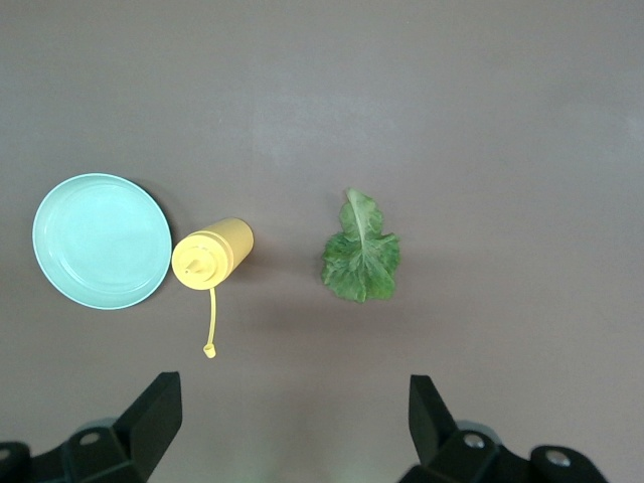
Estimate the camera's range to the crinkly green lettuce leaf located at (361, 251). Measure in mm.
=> 566
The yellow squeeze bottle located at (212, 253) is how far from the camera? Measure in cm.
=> 41.6
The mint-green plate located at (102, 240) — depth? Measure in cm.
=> 57.2
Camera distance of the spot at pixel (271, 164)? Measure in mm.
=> 564
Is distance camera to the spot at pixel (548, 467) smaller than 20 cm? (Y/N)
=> Y
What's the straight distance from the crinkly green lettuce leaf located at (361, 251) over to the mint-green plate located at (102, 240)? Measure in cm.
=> 38.3
